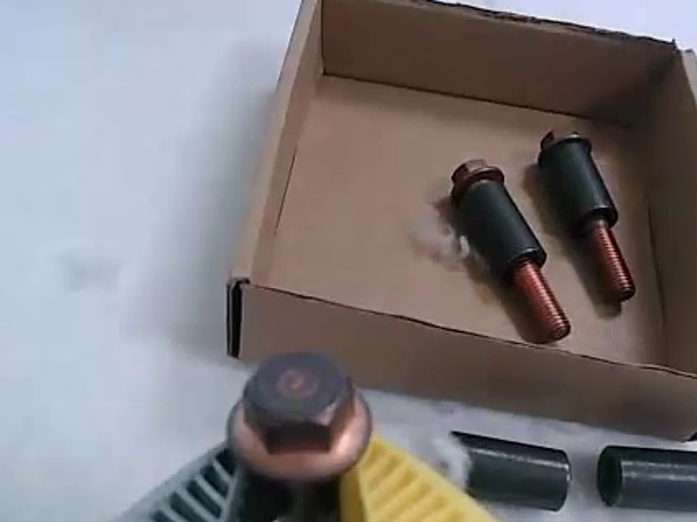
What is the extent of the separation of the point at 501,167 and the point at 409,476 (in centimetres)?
22.2

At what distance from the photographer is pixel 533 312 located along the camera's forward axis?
265 millimetres

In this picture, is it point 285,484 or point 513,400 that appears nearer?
point 285,484

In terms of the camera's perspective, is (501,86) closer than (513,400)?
No

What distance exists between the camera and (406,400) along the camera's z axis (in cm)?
24.0

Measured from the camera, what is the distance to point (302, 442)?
4.37 inches

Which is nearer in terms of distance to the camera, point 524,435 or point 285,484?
point 285,484

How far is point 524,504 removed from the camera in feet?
0.714

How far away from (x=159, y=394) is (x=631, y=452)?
0.147m

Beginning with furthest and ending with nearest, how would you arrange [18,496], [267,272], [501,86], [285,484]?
[501,86] → [267,272] → [18,496] → [285,484]

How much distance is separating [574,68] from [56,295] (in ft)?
0.741

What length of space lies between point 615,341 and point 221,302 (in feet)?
0.454

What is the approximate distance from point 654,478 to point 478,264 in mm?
96

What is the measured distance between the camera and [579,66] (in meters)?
0.321

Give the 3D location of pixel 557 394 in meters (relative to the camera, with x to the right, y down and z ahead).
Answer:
(0.066, 0.042, 0.236)

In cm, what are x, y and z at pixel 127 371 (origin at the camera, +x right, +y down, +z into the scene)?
(-7.0, 3.5, 23.1)

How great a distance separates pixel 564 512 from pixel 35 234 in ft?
0.651

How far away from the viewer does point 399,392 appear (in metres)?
0.243

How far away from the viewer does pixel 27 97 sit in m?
0.300

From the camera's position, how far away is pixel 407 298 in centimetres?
26.4

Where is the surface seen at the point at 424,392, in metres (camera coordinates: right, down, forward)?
(0.025, 0.044, 0.247)

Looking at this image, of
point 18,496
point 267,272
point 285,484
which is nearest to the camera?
point 285,484

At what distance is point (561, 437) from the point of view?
0.241m
